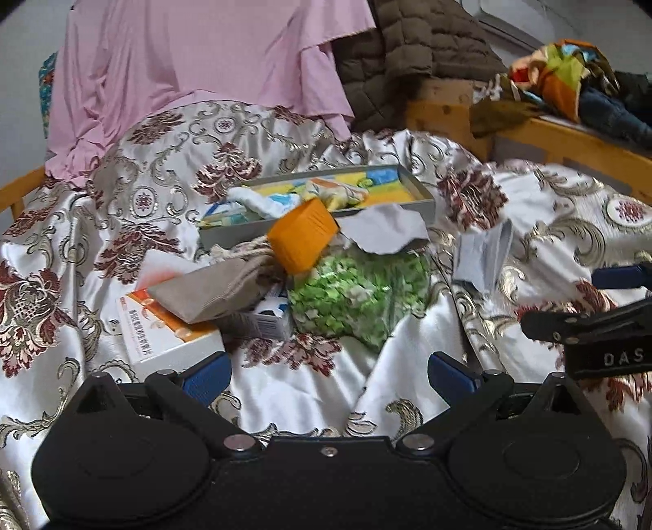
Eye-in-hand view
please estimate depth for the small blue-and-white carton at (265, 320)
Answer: about 27.9 cm
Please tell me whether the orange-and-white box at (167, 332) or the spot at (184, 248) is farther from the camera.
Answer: the spot at (184, 248)
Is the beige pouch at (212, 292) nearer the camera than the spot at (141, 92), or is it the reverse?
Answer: the beige pouch at (212, 292)
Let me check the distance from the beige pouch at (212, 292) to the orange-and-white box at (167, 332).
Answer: about 5.1 cm
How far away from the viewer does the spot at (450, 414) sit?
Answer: about 7.0 cm
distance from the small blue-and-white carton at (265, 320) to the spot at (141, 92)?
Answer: about 109.4 cm
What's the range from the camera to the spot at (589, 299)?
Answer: about 23.7 cm
